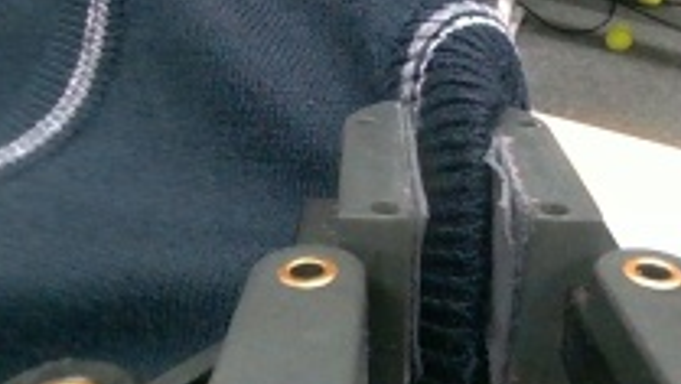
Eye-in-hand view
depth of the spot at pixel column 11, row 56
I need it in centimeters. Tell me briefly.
About 18.9 cm from the camera.

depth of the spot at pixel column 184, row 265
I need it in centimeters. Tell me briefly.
About 14.5 cm from the camera.

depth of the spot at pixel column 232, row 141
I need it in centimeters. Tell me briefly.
About 16.2 cm from the camera.

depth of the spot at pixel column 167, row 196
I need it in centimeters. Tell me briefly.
About 16.4 cm from the camera.

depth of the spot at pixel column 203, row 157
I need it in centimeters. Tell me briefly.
About 16.6 cm from the camera.

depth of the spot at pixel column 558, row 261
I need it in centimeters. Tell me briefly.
About 8.0 cm from the camera.

